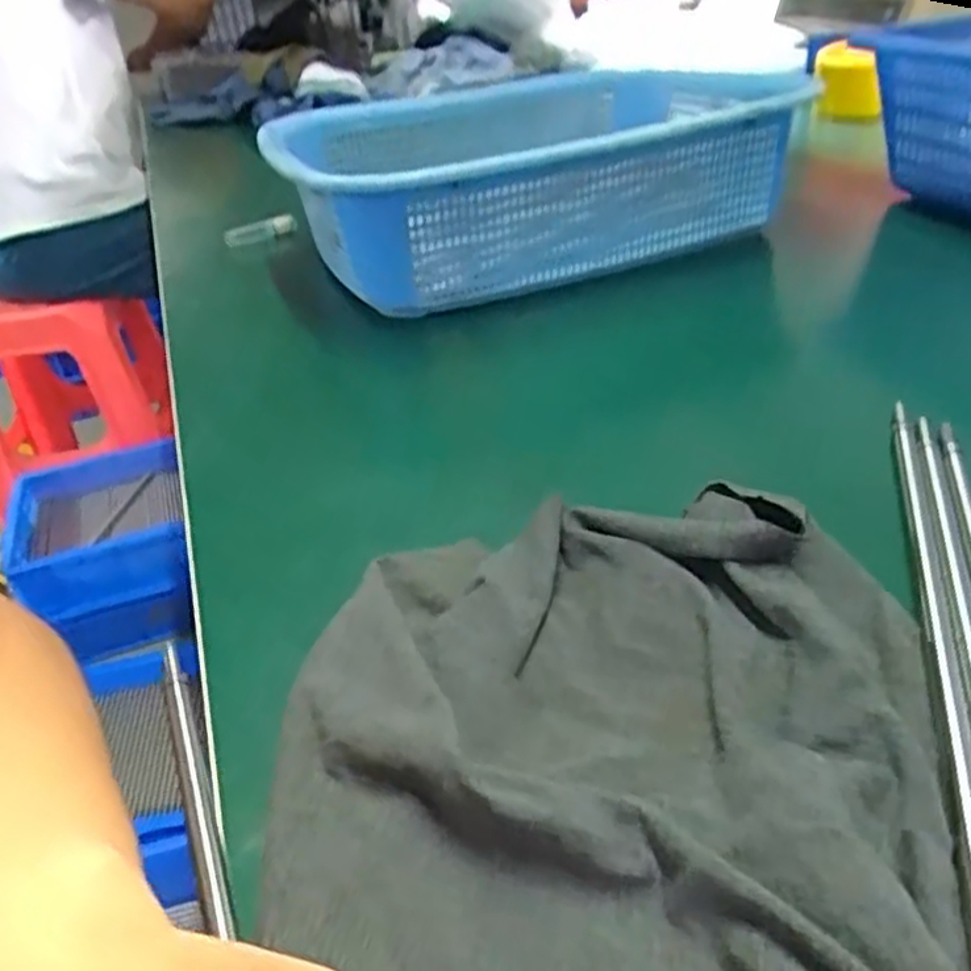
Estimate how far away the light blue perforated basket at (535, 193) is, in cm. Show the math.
Opposite edges: (268, 165), (816, 87)
True size: about 36.0 cm
Size in pixels = sqrt((816 - 268)^2 + (165 - 87)^2) = 554 px
Focal length: about 860 px
Distance = focal length * true size / size in pixels = 860 * 36.0 / 554 = 55.9 cm
